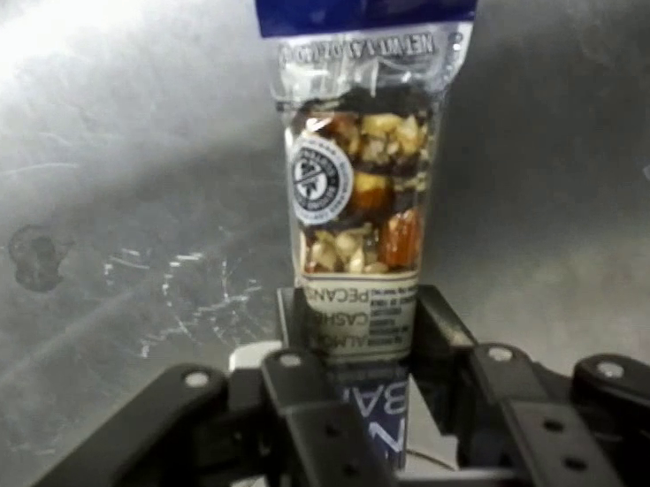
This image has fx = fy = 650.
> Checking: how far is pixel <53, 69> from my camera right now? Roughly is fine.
19 cm.
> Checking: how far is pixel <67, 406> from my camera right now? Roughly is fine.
23 cm.
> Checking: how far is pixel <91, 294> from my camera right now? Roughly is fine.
21 cm.
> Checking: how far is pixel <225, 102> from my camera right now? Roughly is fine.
19 cm.
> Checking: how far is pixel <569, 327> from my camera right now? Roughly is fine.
22 cm.
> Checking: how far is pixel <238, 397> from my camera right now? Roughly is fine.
12 cm.
